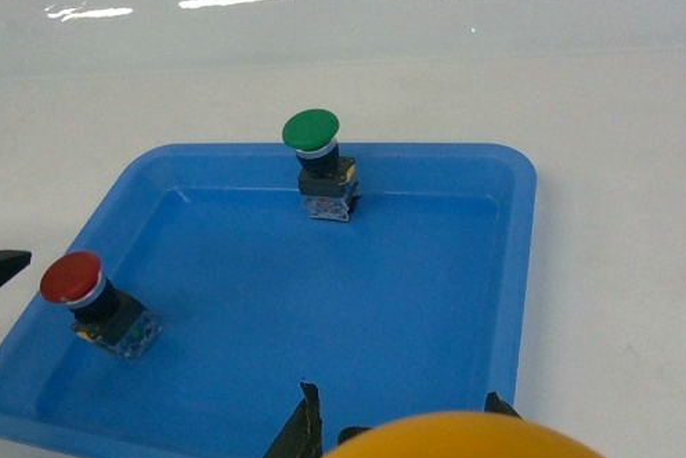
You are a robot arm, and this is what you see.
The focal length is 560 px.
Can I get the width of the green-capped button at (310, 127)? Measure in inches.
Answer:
Probably around 1.4 inches.
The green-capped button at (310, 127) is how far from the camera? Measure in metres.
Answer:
0.356 metres.
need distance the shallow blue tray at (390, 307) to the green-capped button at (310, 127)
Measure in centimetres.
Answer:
Just about 12.7 centimetres.
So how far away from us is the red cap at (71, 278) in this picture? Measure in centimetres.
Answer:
Roughly 32.2 centimetres from the viewpoint.
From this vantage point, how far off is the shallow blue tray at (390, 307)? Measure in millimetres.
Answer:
Approximately 349 millimetres.
